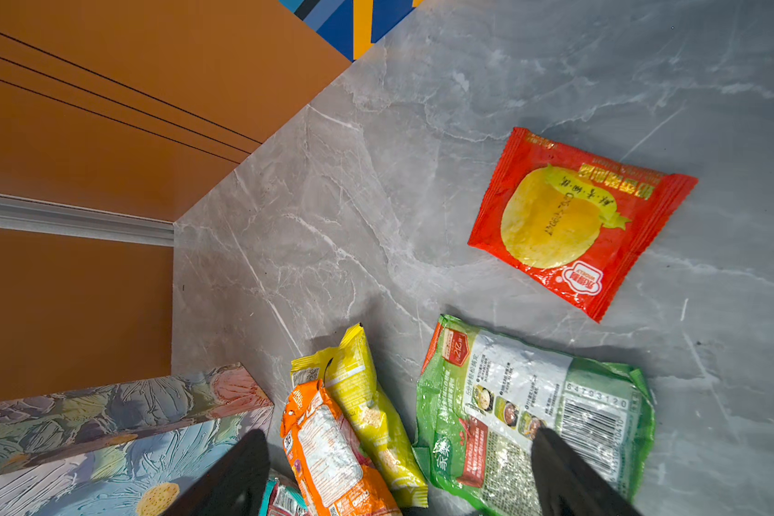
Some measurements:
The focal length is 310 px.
- A crop window is centered on the green packet at <499, 388>. To re-center it on the orange packet at <352, 507>, which way should it slide, right or left?
= left
- Cropping slivers off the image's upper edge, which object is lost sooner, the red snack packet at <576, 211> or the orange packet at <352, 507>?
= the red snack packet
- Would pushing the orange packet at <352, 507> to the right, as seen from the camera, move it toward the green packet at <499, 388>?
= yes
